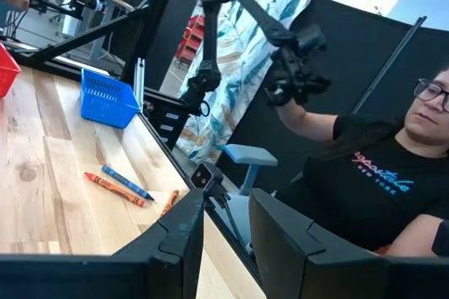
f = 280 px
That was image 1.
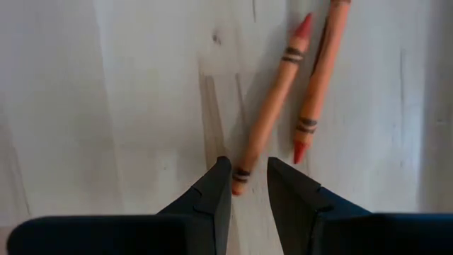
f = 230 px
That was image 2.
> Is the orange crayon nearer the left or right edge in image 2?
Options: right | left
right
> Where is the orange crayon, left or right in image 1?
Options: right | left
left
